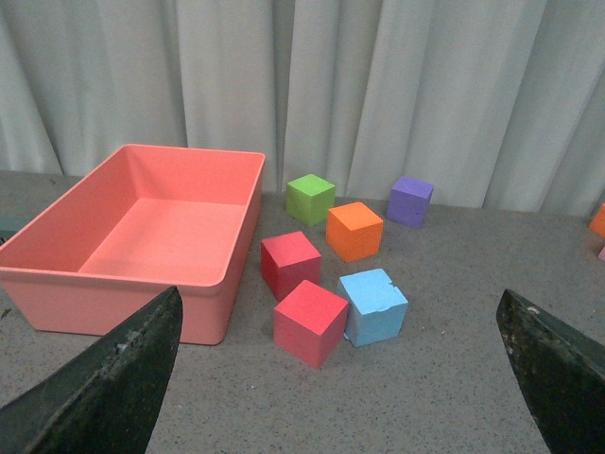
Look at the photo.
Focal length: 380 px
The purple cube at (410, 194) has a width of 6.4 cm.
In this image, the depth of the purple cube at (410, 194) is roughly 63.0 cm.
